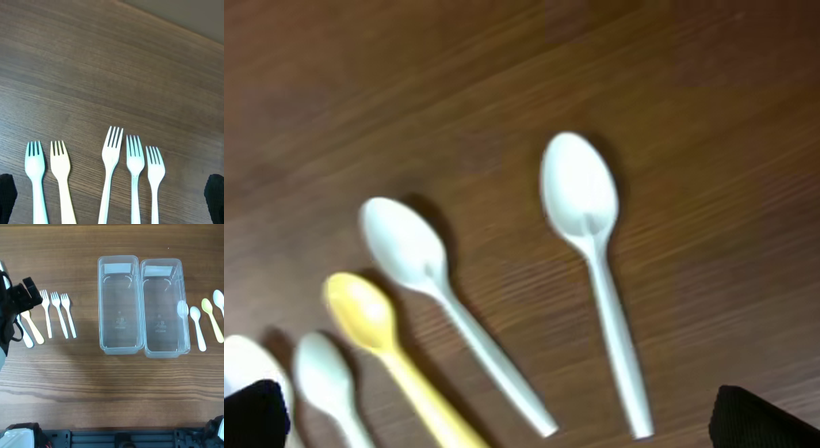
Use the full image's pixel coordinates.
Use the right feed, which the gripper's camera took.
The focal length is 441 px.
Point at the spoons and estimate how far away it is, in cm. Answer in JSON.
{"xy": [580, 204], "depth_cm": 24.2}
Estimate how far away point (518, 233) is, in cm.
25.4
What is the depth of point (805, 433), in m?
0.070
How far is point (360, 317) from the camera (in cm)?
26.5
